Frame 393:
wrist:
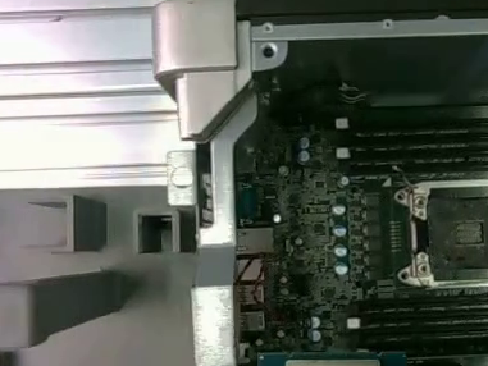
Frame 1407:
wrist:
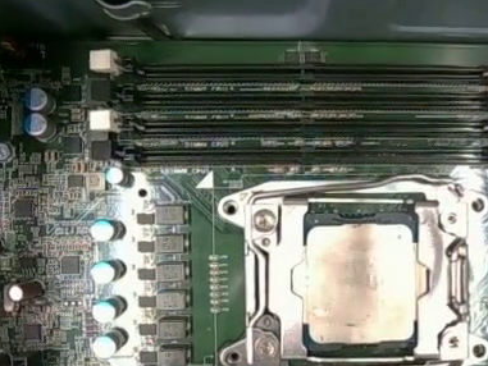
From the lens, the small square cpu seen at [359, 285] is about 180mm away.
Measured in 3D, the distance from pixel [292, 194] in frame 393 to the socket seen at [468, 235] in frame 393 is 127mm.
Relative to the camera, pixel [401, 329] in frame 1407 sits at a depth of 178mm.
